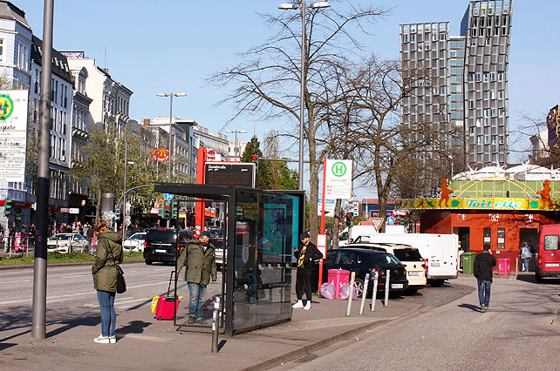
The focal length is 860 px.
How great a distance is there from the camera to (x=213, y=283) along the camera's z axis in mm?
18399

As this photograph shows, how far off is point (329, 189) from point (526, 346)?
1001 cm

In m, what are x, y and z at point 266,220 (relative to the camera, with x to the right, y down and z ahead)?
(-0.25, 0.64, 15.48)

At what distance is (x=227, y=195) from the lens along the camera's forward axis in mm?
13908

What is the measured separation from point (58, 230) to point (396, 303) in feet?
184

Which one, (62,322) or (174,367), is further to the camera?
(62,322)

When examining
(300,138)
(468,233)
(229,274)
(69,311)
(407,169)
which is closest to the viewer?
(229,274)

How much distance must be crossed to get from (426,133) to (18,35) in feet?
135

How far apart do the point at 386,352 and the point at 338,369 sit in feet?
7.70

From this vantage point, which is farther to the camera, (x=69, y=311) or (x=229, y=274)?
(x=69, y=311)

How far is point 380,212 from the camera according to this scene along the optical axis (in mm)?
47517

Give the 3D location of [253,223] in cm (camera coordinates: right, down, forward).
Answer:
(-46, 65, 1473)

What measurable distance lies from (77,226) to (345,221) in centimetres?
2217

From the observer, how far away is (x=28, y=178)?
234ft

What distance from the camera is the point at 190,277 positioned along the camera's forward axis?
15603 millimetres

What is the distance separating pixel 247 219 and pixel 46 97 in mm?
4130

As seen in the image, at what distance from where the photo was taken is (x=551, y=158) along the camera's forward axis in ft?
164

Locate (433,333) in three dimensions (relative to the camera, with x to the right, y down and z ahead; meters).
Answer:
(3.08, 2.99, 17.55)

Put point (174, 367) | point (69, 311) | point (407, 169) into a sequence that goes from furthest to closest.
point (407, 169), point (69, 311), point (174, 367)

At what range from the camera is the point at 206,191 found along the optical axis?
1388 centimetres

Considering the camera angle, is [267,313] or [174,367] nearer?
[174,367]

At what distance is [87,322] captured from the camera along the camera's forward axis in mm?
15431

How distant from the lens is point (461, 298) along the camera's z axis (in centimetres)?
2953
